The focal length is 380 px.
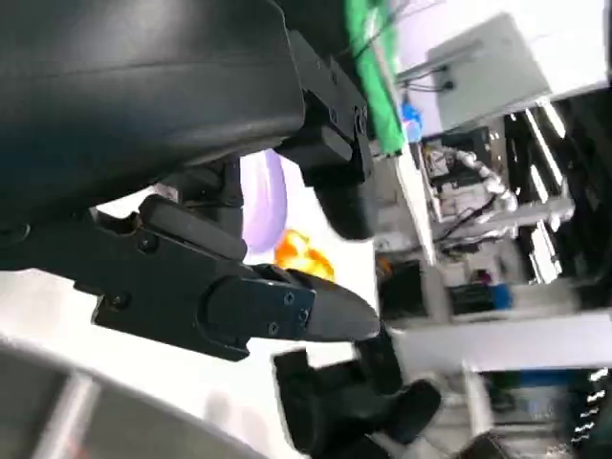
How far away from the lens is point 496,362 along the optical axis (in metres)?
3.017

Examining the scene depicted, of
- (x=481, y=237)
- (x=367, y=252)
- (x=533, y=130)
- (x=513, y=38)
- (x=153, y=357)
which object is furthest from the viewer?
(x=533, y=130)

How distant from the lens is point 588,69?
2151 millimetres

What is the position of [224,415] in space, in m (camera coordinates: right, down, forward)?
(-0.071, 0.152, 0.306)

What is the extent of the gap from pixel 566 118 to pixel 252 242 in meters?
5.246

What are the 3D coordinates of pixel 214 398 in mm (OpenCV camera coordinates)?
(-77, 135, 300)

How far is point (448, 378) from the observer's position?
3.169 meters

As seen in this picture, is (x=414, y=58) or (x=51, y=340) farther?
(x=414, y=58)

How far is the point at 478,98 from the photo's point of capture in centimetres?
141.8

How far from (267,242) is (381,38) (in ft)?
3.252

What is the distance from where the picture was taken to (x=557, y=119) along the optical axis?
4.455m

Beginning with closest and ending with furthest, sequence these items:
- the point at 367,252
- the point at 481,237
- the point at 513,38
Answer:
1. the point at 367,252
2. the point at 513,38
3. the point at 481,237

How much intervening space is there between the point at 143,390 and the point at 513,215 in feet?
8.615

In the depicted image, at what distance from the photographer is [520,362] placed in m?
2.936

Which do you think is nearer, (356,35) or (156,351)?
(156,351)

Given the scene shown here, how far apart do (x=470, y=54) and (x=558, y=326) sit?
2336 mm

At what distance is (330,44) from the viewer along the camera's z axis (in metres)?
0.910

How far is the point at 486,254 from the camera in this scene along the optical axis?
16.258 feet

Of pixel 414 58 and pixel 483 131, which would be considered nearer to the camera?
pixel 414 58

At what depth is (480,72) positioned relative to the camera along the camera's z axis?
4.837 feet

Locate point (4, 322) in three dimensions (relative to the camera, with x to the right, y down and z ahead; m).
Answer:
(-0.147, 0.044, 0.179)

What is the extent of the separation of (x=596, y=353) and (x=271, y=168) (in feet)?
10.699

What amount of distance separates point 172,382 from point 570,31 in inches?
103.37
